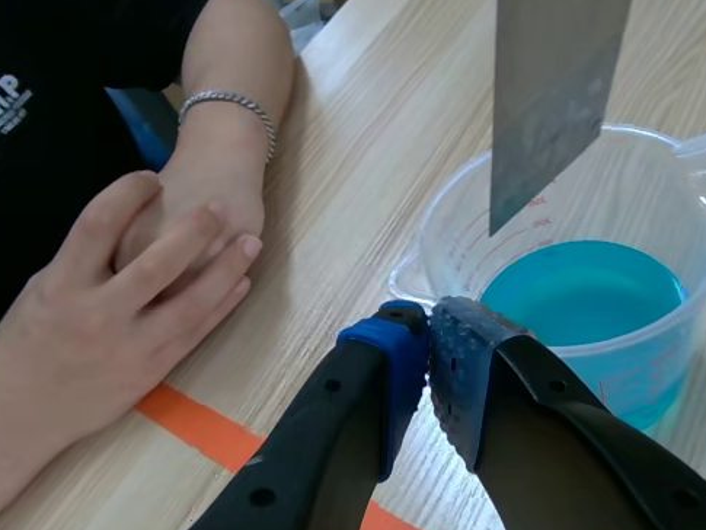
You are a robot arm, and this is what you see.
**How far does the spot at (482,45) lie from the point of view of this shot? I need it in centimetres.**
Around 41.0 cm.

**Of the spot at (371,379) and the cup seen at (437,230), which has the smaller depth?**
That would be the spot at (371,379).

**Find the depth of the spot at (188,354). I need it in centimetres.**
About 32.6 cm from the camera.

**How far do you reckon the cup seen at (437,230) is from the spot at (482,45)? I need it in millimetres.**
Close to 263 mm.

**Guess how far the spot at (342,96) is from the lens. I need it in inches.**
17.3 in from the camera.

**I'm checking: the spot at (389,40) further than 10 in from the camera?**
Yes

